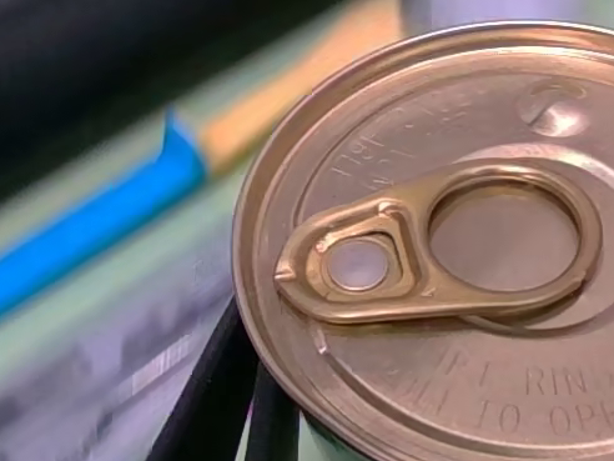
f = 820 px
[INFO] depth to the spot at (109,315): 20.1 cm
[INFO] estimated depth of the spot at (24,437): 17.7 cm
[INFO] the can at pixel (538,254) to the spot at (449,287) straight line: 1.3 cm
[INFO] the spot at (210,13) distance to camera: 24.5 cm
